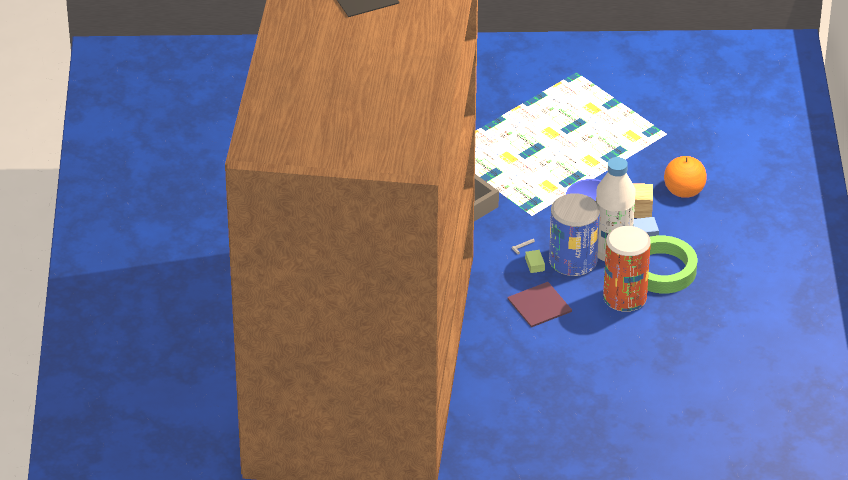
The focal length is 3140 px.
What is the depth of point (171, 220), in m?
4.874
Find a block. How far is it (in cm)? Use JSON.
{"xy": [535, 261], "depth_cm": 478.6}
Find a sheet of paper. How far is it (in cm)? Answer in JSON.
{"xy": [557, 142], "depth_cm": 501.5}
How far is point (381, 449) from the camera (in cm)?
439.3
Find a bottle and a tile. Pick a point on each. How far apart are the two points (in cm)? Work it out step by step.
Bottle: at (614, 201), depth ≈ 472.2 cm
Tile: at (539, 304), depth ≈ 473.0 cm
Difference in the image plane ≈ 19.2 cm
Depth difference = 473.0 - 472.2 = 0.8 cm
Total distance = √(difference in the image plane² + depth difference²) = √(19.2² + 0.8²) = 19.2 cm
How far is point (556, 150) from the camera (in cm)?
500.0
